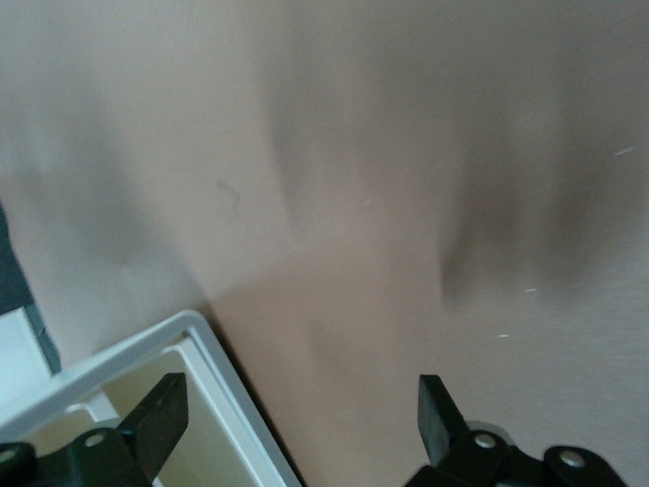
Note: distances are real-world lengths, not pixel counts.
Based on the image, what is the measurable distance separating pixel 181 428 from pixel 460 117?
0.521ft

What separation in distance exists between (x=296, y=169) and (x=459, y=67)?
0.312 feet

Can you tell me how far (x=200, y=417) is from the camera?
0.313 meters

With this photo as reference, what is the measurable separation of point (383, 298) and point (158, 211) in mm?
198

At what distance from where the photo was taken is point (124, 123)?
0.291 meters

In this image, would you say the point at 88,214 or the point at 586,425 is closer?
the point at 586,425

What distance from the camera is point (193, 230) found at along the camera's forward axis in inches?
11.32

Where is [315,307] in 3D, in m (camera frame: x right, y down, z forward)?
(-0.007, 0.036, 0.239)

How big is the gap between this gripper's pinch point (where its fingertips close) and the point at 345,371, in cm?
8.3

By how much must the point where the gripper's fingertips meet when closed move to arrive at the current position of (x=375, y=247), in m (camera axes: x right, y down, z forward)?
(0.034, -0.063, 0.033)

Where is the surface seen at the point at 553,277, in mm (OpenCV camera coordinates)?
(88, 12, 152)

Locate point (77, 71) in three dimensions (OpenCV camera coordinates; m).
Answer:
(-0.196, -0.138, 0.306)

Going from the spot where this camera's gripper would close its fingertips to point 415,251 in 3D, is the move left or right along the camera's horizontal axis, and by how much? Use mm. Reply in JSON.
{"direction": "right", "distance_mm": 51}

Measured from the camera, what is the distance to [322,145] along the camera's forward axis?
0.194m

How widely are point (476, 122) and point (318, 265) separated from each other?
4.45 inches

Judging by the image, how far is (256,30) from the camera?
0.635ft

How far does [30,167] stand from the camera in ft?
1.419

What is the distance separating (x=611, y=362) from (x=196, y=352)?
0.261 meters

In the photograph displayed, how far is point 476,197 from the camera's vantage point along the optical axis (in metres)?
0.159

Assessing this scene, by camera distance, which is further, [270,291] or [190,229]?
[190,229]

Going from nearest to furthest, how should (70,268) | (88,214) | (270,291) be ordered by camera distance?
(270,291) → (88,214) → (70,268)

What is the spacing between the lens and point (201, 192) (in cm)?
26.5

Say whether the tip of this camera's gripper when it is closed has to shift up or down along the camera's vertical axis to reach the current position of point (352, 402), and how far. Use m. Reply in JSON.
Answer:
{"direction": "down", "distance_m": 0.036}

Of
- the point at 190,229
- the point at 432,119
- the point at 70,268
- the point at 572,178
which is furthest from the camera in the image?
the point at 70,268

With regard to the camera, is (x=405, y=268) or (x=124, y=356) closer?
(x=405, y=268)

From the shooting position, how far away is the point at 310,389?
27.1 cm

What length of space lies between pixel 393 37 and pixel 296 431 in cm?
27.3
